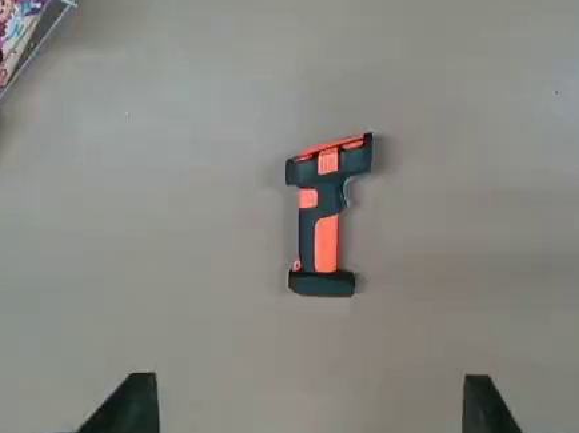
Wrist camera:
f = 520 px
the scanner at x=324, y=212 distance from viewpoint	579 millimeters.
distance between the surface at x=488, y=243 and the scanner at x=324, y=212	204 millimeters.
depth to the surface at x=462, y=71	584 millimeters.
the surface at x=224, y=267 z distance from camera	649 millimeters.
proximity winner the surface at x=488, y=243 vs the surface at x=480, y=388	The surface at x=480, y=388.
